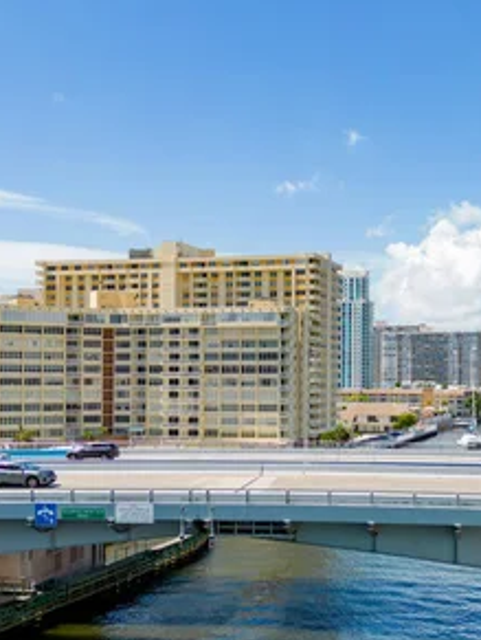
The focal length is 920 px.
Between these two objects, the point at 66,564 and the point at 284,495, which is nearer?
the point at 284,495

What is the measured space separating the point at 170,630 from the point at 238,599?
7.79m

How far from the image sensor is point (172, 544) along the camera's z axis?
63.1m

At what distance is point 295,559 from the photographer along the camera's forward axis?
64.0 m

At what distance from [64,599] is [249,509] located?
21.8 metres

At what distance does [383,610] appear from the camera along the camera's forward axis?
47297 millimetres

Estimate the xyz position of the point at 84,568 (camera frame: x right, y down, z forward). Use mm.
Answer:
(-9049, 14632, 54131)

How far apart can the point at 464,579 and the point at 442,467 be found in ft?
48.0

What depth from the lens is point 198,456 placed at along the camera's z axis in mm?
50106

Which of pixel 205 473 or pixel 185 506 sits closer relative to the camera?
pixel 185 506

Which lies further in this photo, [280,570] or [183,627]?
[280,570]

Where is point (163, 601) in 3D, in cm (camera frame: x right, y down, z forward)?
(-427, 1585, 5131)

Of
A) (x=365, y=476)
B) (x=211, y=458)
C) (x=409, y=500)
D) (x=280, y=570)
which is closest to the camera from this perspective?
(x=409, y=500)

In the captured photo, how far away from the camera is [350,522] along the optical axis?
29.2m

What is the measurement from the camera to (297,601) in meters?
50.3

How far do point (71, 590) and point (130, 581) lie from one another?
673 cm

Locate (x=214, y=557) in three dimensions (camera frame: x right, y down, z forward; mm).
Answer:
(-1882, 17331, 66275)

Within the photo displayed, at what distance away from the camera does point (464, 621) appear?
44038 mm

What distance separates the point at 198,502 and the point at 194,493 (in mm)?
434

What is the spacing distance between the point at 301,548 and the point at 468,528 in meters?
40.8

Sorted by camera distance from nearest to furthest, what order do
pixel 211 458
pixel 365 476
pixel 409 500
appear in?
1. pixel 409 500
2. pixel 365 476
3. pixel 211 458

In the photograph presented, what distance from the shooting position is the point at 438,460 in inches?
1819

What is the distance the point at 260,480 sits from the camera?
3836cm
